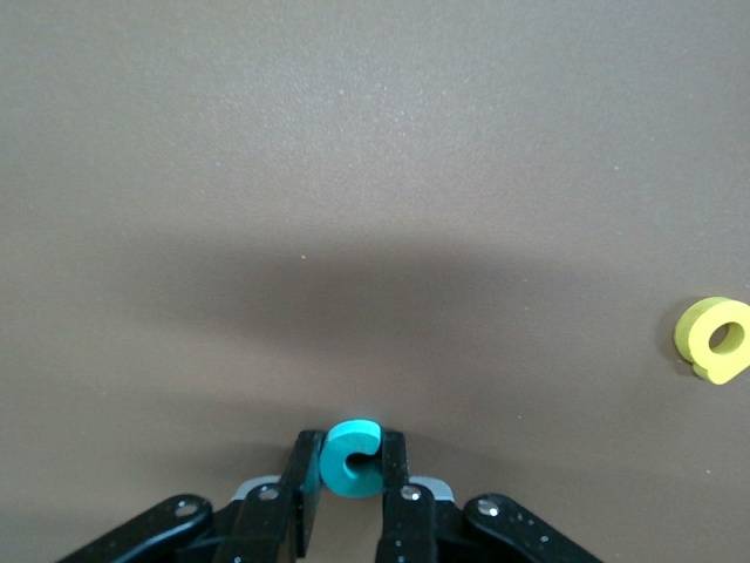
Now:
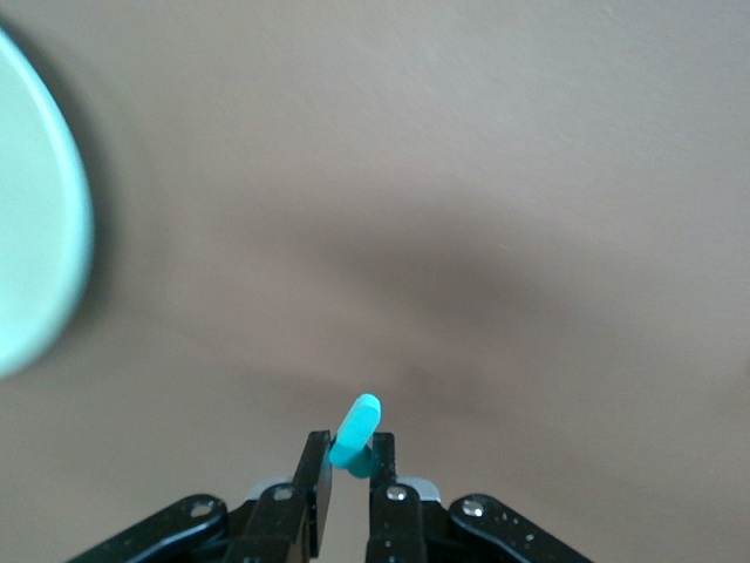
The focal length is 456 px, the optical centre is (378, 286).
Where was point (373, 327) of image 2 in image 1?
[169, 416]
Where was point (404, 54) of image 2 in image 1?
[97, 28]
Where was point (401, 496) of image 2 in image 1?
on the gripper
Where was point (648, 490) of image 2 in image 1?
[593, 536]
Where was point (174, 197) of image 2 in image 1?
out of view
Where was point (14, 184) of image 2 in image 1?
out of view
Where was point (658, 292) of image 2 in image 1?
[526, 276]
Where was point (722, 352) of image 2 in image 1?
[626, 334]
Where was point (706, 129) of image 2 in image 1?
[518, 53]
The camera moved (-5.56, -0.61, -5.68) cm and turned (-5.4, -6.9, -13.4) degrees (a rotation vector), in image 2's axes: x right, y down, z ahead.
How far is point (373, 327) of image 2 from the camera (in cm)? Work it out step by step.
Match in image 1: (169, 416)
Lens distortion: small
Without the rotation = (169, 416) rotated by (5.4, 6.9, 13.4) degrees = (217, 324)
Shift in x = 217 − 373 = -156 px
Pixels from centre = 217 − 378 = -161 px
Depth = (focal length × move right − pixels from centre × move ahead) / shift = (456 × (-5.56) − (-161) × (-5.68)) / (-156) = (-2535.36 − 914.48) / (-156) = -3449.84 / (-156) = 22.1 cm
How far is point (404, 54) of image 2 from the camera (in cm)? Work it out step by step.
Match in image 1: (97, 28)
Lens distortion: small
Without the rotation = (97, 28) rotated by (5.4, 6.9, 13.4) degrees = (223, -68)
Shift in x = 223 − 404 = -181 px
Pixels from centre = 223 − 378 = -155 px
Depth = (focal length × move right − pixels from centre × move ahead) / shift = (456 × (-5.56) − (-155) × (-5.68)) / (-181) = (-2535.36 − 880.4) / (-181) = -3415.76 / (-181) = 18.9 cm
